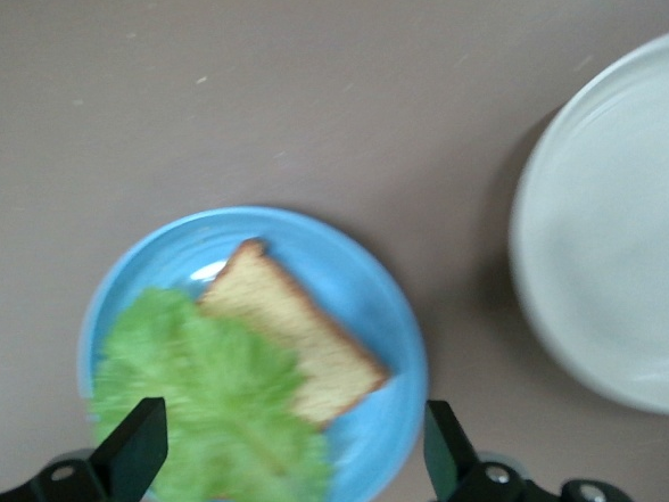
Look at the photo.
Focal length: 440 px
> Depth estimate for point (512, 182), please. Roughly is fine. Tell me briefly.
The range from the camera to point (512, 182) is 0.24 meters.
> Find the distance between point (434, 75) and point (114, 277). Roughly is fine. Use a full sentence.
Point (114, 277) lies at a distance from point (434, 75) of about 0.22 meters.
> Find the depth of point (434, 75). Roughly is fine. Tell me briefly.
The camera depth at point (434, 75) is 0.24 meters.
